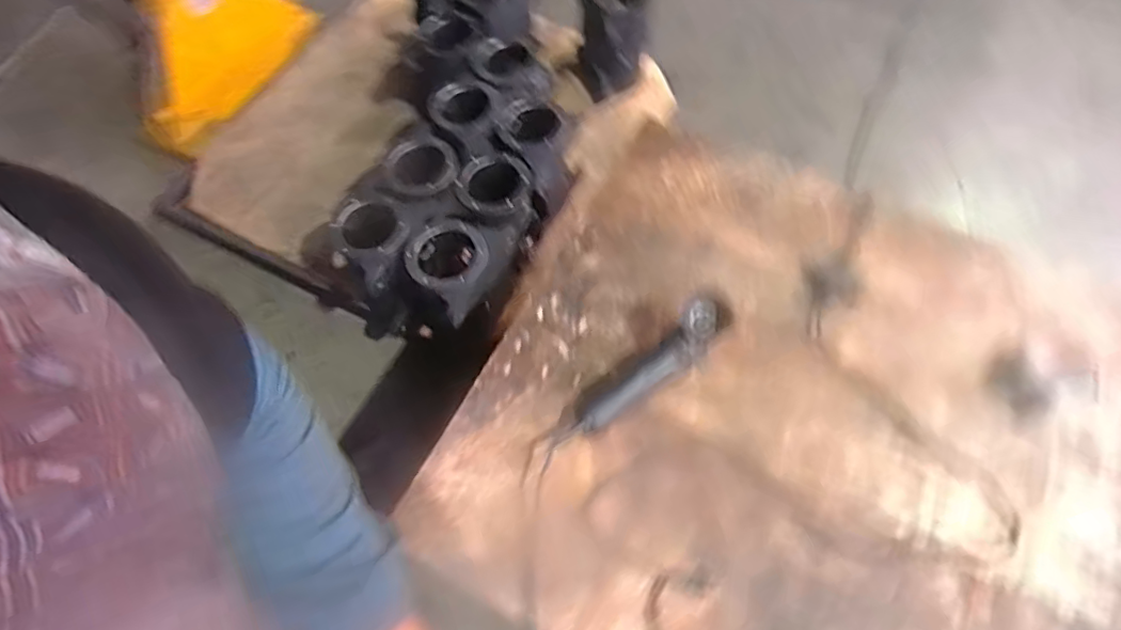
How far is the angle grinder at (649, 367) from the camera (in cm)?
95.6
